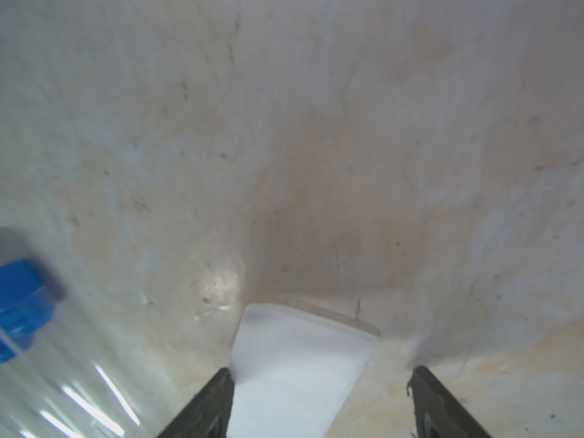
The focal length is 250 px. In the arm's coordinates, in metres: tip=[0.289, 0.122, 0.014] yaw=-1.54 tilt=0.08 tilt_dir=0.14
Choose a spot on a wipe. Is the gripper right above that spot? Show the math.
Wipe: pixel (296, 364)
Going straight down, the gripper lands at: (325, 365)
Gap right in the image: about -0.012 m
Gap up in the image: about 0.000 m
Image right, in the arm's axes = (cos(yaw), sin(yaw)) = (cos(-1.54), sin(-1.54)) = (0.031, -1.000)
Image up, in the arm's axes = (-sin(yaw), cos(yaw)) = (1.000, 0.031)
Move = gap right * image right + gap up * image up = -0.012 * (0.031, -1.000) + 0.000 * (1.000, 0.031) = (0.000, 0.012) m
Target = tip + move = (0.289, 0.122) + (0.000, 0.012) = (0.289, 0.134) m
Distance to move = sqrt(0.000^2 + 0.012^2) = 0.012 m
Lined up (within 0.02 m)? 0.012 < 0.02, so yes
